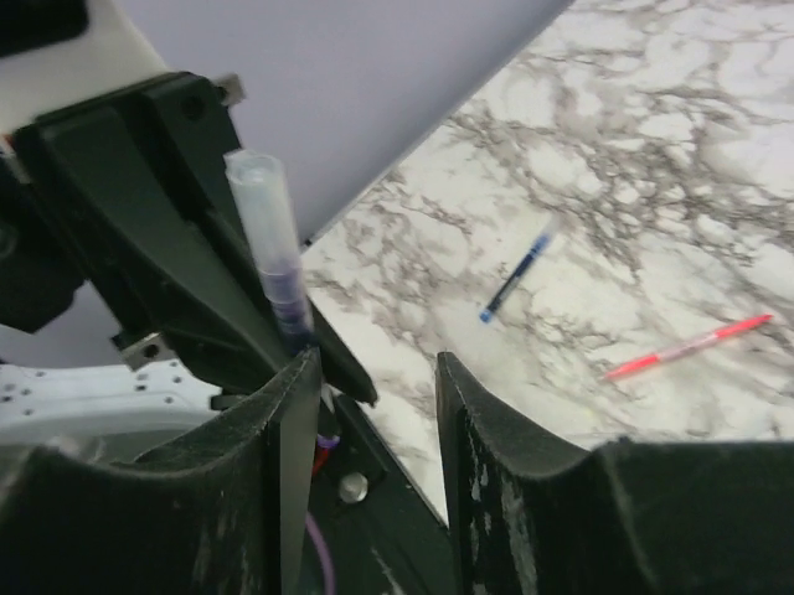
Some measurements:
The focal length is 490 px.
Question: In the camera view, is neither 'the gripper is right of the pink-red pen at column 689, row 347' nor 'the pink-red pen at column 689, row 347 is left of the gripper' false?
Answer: no

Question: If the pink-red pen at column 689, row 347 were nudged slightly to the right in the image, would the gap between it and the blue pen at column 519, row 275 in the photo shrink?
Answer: no

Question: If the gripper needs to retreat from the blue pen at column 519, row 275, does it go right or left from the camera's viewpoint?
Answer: left

